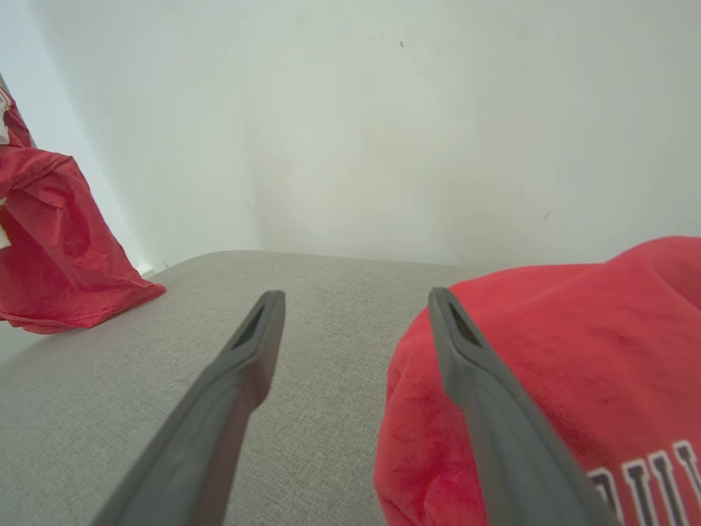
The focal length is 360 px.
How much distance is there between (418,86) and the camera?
50.7 cm

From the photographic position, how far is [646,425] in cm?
8.3

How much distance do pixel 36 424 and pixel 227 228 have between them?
62.6 centimetres

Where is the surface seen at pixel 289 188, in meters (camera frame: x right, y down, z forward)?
(-0.117, -0.145, 0.714)

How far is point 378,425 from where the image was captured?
0.204 m

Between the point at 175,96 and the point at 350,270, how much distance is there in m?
0.634

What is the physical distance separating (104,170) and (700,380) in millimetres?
1340

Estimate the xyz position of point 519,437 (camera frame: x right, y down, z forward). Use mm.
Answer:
(31, 32, 62)

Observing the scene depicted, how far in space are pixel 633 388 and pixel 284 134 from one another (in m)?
0.669

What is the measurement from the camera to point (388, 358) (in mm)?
255

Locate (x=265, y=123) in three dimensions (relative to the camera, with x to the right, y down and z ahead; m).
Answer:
(-0.155, -0.255, 0.685)

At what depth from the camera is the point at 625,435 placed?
8.4cm

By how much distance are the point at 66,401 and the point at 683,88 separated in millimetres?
669

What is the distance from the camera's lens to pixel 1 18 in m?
0.946

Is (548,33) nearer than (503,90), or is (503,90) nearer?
(548,33)

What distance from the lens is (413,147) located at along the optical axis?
544 mm

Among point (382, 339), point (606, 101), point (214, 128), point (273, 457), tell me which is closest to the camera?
point (273, 457)

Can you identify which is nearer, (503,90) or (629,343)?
(629,343)

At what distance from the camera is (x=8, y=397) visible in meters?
0.350

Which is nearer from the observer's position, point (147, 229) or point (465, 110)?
point (465, 110)

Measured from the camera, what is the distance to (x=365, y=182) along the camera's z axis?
2.010ft

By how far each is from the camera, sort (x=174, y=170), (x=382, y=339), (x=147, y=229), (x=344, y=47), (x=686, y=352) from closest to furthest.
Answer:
(x=686, y=352) → (x=382, y=339) → (x=344, y=47) → (x=174, y=170) → (x=147, y=229)

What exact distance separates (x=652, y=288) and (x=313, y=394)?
0.197m
